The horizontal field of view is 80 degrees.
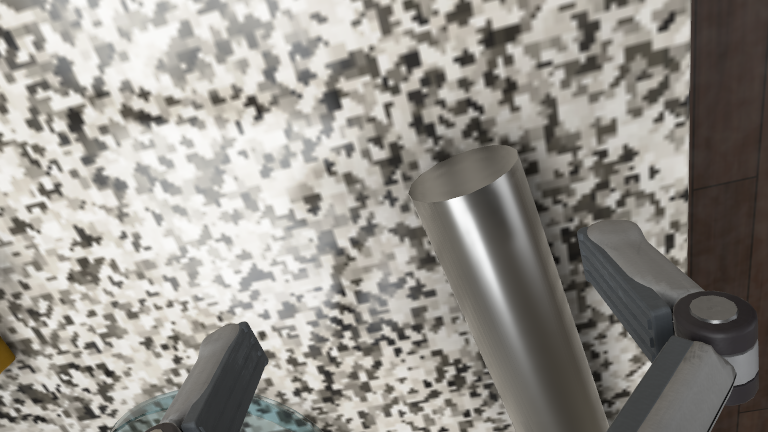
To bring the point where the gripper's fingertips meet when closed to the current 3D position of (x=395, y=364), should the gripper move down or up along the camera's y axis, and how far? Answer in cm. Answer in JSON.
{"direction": "down", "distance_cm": 4.2}

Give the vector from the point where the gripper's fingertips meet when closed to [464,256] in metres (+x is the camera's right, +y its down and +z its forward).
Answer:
(0.017, -0.010, 0.011)

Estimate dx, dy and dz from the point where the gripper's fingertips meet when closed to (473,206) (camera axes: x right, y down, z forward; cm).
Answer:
(1.8, -2.5, 0.2)

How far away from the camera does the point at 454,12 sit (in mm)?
141

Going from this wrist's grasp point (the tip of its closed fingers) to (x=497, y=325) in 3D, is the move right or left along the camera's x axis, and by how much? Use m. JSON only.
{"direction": "right", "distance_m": 0.029}

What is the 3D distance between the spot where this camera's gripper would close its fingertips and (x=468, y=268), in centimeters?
2.4

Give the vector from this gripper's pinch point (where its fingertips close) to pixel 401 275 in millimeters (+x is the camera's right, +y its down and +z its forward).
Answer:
(0, 1, 54)

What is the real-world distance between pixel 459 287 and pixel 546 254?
2.9 centimetres

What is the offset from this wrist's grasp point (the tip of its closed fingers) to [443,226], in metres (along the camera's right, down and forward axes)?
(0.010, -0.019, 0.009)

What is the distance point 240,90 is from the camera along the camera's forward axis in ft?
0.502

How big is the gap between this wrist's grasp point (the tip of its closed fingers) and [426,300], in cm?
6.1

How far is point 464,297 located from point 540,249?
2.9cm

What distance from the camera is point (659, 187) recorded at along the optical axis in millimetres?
163

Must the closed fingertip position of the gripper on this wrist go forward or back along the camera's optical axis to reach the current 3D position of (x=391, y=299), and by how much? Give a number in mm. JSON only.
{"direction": "forward", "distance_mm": 59}

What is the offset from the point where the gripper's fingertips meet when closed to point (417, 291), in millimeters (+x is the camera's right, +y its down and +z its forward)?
(6, 8, 57)

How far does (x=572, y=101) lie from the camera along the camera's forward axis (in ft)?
0.498

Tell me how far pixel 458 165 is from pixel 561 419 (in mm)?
98

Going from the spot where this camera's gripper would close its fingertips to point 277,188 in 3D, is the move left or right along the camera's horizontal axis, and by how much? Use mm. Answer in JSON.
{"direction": "left", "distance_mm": 46}

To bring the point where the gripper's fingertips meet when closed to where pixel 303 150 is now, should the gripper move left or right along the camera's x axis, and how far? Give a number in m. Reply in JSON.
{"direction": "left", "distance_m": 0.036}

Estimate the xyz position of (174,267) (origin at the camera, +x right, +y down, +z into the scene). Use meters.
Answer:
(-0.083, 0.020, 0.183)
